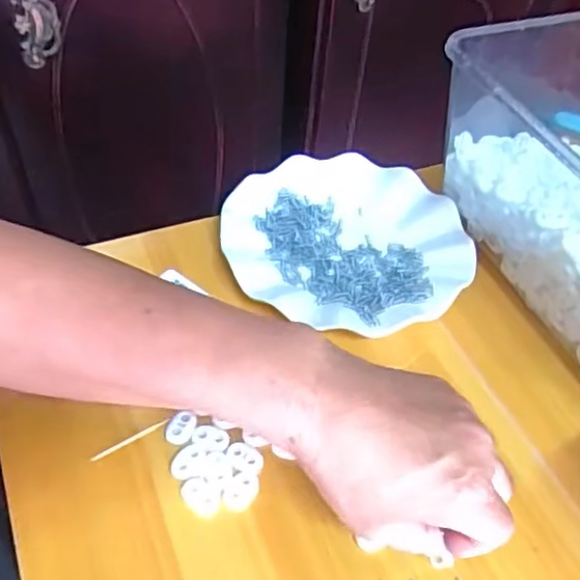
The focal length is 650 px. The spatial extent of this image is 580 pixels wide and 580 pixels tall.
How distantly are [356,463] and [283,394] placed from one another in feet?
0.149

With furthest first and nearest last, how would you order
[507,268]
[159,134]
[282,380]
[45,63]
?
[159,134]
[45,63]
[507,268]
[282,380]

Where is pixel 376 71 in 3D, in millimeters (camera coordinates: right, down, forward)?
(127, -322, 952)

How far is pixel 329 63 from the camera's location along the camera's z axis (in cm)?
79.8

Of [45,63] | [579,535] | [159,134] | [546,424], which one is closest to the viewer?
[579,535]

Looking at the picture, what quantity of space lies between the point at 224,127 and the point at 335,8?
8.51 inches

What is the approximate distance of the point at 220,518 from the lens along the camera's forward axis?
36.2 cm

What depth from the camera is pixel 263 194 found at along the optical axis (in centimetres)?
51.6

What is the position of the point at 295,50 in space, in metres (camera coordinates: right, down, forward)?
(0.007, -0.285, 0.774)

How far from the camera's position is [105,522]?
0.364m

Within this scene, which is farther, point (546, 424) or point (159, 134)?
point (159, 134)

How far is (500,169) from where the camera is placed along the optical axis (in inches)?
19.02

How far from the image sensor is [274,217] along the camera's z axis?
1.671ft

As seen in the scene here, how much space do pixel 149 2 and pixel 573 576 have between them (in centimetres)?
65.8

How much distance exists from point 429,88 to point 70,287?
0.838 metres

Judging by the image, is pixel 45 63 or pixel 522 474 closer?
pixel 522 474

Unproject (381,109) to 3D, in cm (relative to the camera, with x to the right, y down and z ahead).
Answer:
(15.2, -29.9, 107.1)

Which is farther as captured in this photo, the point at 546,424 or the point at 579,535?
the point at 546,424

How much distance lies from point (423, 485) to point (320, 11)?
0.597 m

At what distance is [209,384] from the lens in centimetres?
29.5

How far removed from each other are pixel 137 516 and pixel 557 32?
457 millimetres

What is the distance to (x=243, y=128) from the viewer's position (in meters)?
0.867

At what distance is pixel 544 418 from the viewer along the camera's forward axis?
41.9 cm
